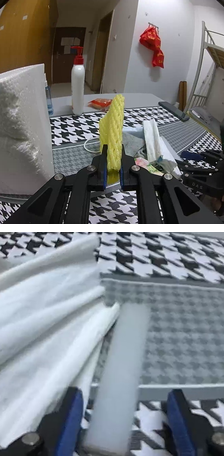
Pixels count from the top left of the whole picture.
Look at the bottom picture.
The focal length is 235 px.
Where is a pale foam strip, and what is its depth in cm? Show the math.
Pixel: (121, 376)
Opposite edges: (101, 375), (139, 383)
Span in pixels = √((139 − 101)² + (383 − 375)²) = 39 px
True span ≈ 2.2 cm
Distance from the camera = focal length × true span ÷ span in pixels = 235 × 2.2 ÷ 39 = 13.3 cm
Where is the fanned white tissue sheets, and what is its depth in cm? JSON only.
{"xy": [25, 334], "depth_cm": 10.3}
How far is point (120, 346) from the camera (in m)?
0.143
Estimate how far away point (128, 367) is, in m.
0.133
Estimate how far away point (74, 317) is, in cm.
13.7
